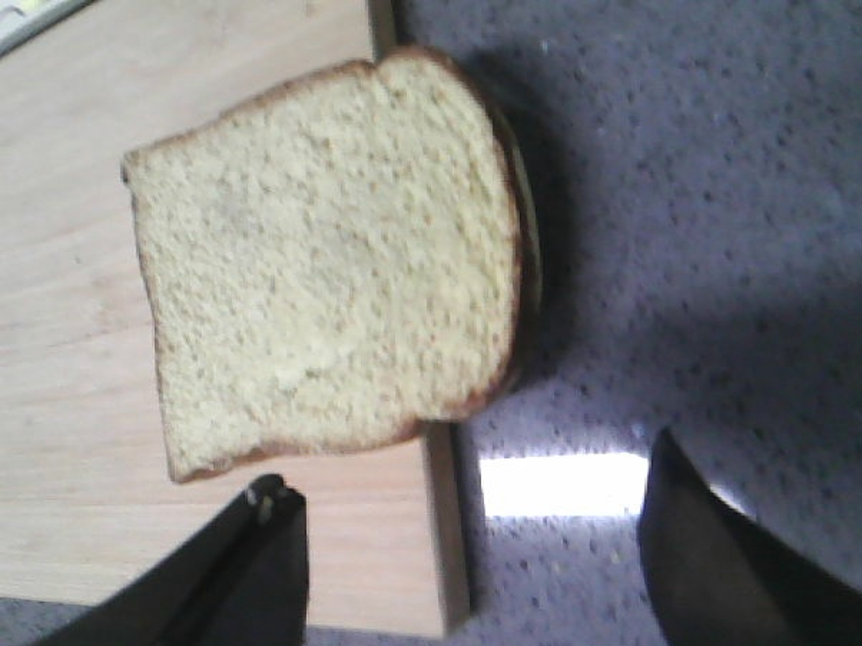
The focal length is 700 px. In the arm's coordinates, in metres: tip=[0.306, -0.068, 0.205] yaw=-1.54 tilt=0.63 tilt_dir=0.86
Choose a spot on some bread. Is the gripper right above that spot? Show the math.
Bread: pixel (335, 242)
Spot straight below the gripper: (629, 452)
Error right in the picture ≈ -0.076 m
Error up in the picture ≈ 0.062 m
Picture right, in the arm's axes = (cos(yaw), sin(yaw)) = (cos(-1.54), sin(-1.54)) = (0.031, -1.000)
Picture up, in the arm's axes = (-sin(yaw), cos(yaw)) = (1.000, 0.031)
Move = error right · picture right + error up · picture up = -0.076 · (0.031, -1.000) + 0.062 · (1.000, 0.031) = (0.060, 0.078) m
New position = tip + move = (0.306, -0.068) + (0.060, 0.078) = (0.366, 0.010) m
Distance to move = √(0.060² + 0.078²) = 0.098 m
Lined up (within 0.02 m)? 0.098 ≥ 0.02, so no
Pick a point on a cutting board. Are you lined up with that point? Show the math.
Cutting board: pixel (129, 72)
Spot straight below the gripper: (629, 452)
Error right in the picture ≈ -0.186 m
Error up in the picture ≈ 0.143 m
Picture right, in the arm's axes = (cos(yaw), sin(yaw)) = (cos(-1.54), sin(-1.54)) = (0.031, -1.000)
Picture up, in the arm's axes = (-sin(yaw), cos(yaw)) = (1.000, 0.031)
Move = error right · picture right + error up · picture up = -0.186 · (0.031, -1.000) + 0.143 · (1.000, 0.031) = (0.137, 0.190) m
New position = tip + move = (0.306, -0.068) + (0.137, 0.190) = (0.443, 0.122) m
Distance to move = √(0.137² + 0.190²) = 0.234 m
Lined up (within 0.02 m)? 0.234 ≥ 0.02, so no
